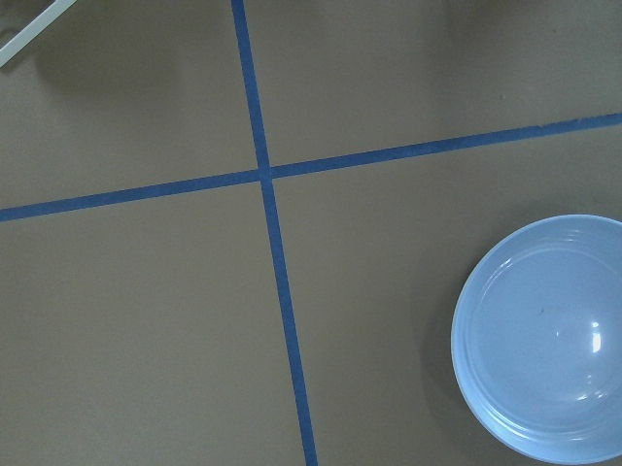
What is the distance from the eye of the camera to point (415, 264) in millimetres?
379

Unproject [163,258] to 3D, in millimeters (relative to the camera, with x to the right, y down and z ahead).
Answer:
(-122, 19, 373)

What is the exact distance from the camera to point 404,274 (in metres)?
0.379

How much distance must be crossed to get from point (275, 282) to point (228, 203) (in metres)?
0.076

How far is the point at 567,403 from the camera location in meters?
0.379

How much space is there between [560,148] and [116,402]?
0.428 m

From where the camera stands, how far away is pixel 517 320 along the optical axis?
0.378m

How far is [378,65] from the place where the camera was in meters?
0.373

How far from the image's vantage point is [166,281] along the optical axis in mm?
373

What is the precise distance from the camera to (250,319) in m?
0.376

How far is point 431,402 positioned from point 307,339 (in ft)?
0.392

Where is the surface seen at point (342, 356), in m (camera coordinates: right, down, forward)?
(0.026, 0.102, 0.379)

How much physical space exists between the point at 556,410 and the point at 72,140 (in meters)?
0.459

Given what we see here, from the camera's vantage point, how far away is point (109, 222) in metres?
0.371

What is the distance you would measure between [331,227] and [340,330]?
0.087 metres

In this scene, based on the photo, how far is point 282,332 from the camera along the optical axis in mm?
377

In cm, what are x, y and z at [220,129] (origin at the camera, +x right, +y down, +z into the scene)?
(-7.5, -8.7, 37.1)

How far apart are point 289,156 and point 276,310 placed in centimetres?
12.8
